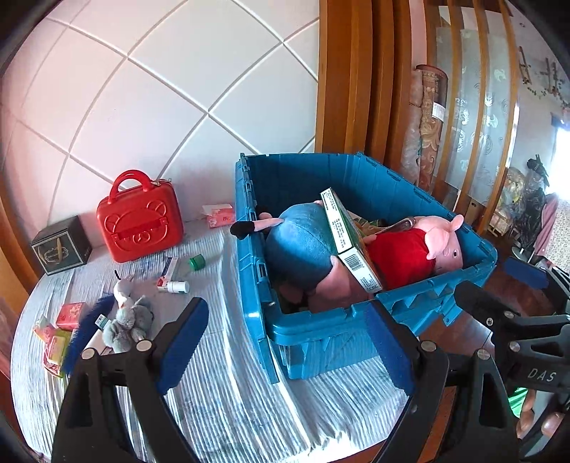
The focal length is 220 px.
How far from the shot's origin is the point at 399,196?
490 mm

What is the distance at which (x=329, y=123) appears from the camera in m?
0.765

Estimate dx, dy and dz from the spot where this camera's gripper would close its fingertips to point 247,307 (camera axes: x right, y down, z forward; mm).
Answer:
(-33, 26, 60)

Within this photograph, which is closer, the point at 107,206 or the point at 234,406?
the point at 234,406

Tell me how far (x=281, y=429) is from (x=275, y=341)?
0.277 meters

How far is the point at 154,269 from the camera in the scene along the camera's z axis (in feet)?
2.045

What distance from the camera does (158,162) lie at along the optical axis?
684 millimetres

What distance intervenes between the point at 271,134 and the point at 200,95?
1.074ft

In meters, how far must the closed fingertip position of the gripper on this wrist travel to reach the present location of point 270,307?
0.065

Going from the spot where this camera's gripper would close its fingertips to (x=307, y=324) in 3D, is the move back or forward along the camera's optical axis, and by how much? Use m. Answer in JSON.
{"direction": "forward", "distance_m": 0.053}

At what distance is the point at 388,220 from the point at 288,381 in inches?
18.35

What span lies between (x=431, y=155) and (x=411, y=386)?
1.360 meters

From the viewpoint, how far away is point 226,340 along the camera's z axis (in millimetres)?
452

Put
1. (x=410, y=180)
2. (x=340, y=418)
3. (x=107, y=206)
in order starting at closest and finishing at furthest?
(x=340, y=418) → (x=107, y=206) → (x=410, y=180)

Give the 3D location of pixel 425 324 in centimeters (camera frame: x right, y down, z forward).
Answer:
(24.3, 14.4, 29.9)

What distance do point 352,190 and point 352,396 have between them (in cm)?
61.7

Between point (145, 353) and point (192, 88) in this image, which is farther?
point (192, 88)

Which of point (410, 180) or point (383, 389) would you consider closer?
point (383, 389)

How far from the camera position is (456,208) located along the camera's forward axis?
109.7cm

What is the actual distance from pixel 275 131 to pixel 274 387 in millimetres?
859

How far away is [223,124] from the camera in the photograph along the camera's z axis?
71.3 cm

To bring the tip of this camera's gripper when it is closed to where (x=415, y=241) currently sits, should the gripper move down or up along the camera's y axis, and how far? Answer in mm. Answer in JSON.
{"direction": "up", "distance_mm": 35}

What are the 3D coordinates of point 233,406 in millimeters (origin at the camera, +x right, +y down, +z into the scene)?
(-98, 321, 329)

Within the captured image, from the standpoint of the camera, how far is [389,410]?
0.304 meters

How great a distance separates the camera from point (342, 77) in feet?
2.161

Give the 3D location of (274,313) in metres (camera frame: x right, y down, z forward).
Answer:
(-0.008, 0.064, 0.187)

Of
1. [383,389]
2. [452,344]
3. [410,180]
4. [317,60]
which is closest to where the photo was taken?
[383,389]
